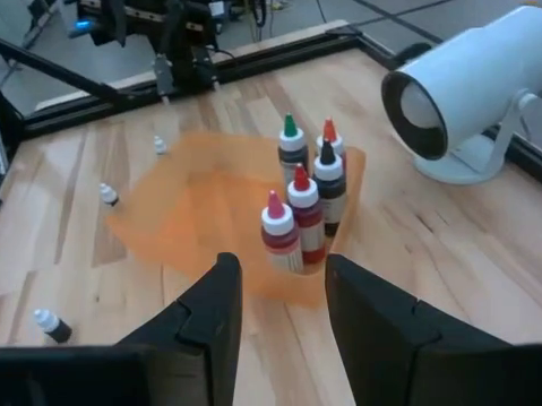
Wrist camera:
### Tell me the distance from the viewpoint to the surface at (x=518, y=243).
The depth is 38.2 cm.

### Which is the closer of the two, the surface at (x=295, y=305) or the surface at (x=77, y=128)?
Looks like the surface at (x=295, y=305).

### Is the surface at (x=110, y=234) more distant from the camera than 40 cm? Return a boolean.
True

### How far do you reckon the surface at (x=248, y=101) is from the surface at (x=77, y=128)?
Somewhere around 34.9 cm.

